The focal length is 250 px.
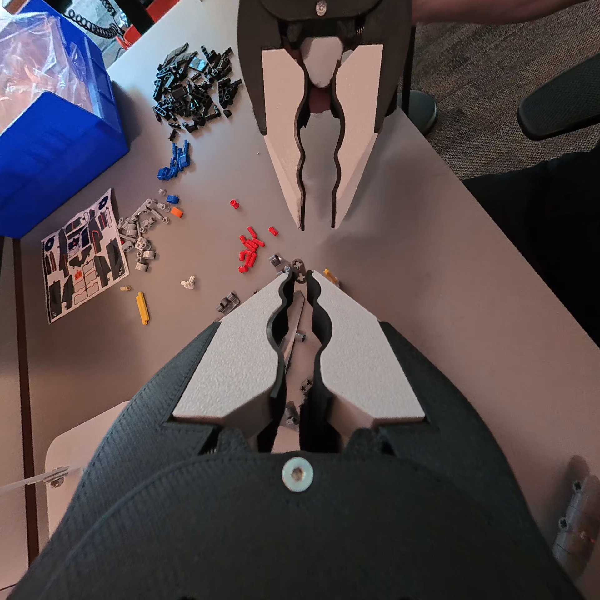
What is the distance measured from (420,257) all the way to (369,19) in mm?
155

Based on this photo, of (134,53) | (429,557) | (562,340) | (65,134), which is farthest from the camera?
(134,53)

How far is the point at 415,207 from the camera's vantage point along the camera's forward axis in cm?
22.6

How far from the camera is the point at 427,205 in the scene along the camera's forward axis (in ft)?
0.731

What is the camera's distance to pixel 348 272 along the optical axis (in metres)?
0.235

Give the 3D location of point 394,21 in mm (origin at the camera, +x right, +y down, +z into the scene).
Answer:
(49, -146, 132)

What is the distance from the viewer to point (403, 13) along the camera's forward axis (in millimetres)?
131

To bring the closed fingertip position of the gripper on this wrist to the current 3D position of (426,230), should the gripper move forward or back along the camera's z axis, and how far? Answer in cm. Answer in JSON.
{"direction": "forward", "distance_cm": 6.8}

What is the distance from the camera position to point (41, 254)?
0.405 m

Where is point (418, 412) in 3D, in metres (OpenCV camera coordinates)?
(0.030, 0.029, 0.064)

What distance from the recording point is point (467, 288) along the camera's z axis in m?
0.201

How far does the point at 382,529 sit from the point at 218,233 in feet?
0.976

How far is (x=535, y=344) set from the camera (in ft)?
0.591

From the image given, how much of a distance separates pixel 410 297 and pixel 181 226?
0.278 meters

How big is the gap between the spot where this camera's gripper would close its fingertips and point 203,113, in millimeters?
321

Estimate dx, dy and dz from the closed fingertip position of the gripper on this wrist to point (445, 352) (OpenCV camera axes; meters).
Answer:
(0.114, 0.056, 0.046)

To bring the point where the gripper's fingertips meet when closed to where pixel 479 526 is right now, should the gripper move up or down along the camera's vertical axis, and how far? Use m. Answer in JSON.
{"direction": "down", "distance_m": 0.054}

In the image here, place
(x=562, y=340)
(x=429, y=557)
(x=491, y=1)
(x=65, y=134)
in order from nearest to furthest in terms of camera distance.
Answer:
(x=429, y=557) → (x=562, y=340) → (x=491, y=1) → (x=65, y=134)

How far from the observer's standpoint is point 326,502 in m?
0.045

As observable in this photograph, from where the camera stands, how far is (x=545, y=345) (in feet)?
0.584

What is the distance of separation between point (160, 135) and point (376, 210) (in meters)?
0.337

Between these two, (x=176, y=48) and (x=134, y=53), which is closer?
(x=176, y=48)

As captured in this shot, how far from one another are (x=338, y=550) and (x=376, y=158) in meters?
0.282

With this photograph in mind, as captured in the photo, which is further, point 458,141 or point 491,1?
point 458,141

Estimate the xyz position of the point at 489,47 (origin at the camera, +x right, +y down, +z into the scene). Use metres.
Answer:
(0.750, -0.998, 0.997)

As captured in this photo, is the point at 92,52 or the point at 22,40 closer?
the point at 22,40

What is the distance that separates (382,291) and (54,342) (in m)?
0.443
